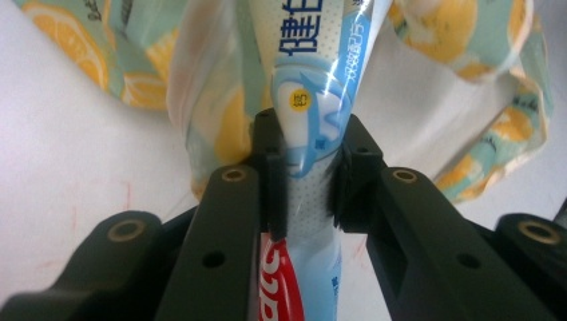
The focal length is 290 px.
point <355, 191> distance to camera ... 88 millimeters
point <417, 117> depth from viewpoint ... 185 millimeters
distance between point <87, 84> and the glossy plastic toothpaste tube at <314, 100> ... 117 millimeters
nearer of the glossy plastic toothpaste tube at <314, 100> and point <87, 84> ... the glossy plastic toothpaste tube at <314, 100>
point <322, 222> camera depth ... 98 millimeters
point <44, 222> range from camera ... 131 millimeters
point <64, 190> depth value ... 133 millimeters
